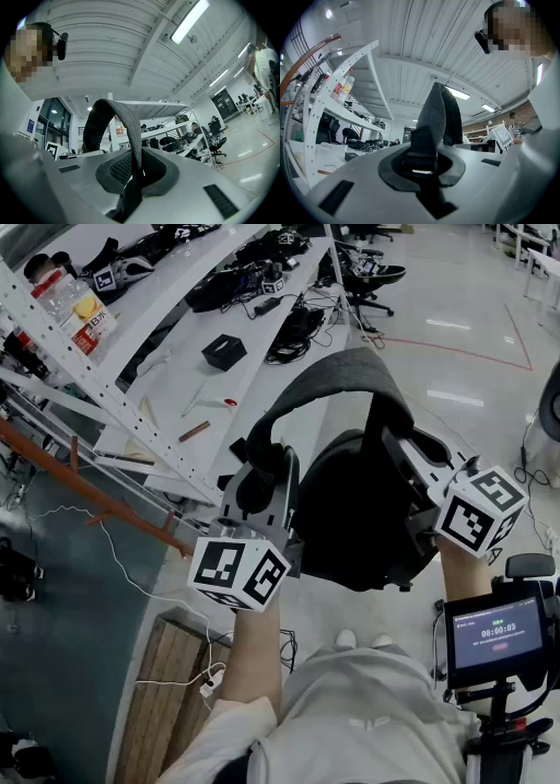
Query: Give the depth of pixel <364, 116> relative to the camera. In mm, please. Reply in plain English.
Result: I'd say 849 mm.
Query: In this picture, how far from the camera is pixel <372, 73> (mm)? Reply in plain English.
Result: Approximately 472 mm.
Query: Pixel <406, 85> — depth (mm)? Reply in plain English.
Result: Looks like 2054 mm.
